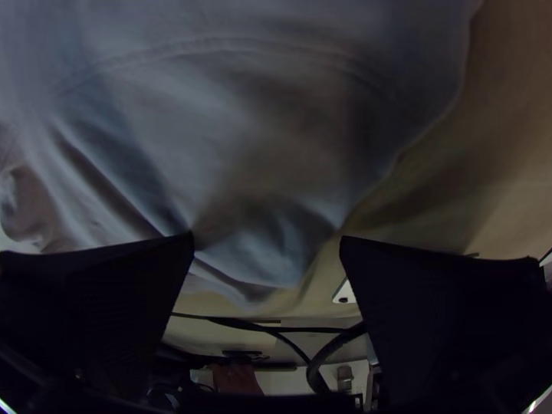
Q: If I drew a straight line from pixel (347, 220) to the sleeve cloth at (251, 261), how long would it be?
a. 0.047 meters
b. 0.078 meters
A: a
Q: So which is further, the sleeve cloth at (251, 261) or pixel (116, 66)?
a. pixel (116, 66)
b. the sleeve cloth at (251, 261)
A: b
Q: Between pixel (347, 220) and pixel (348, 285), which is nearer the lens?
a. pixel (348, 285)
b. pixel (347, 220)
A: b
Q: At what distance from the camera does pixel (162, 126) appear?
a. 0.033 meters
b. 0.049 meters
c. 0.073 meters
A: c
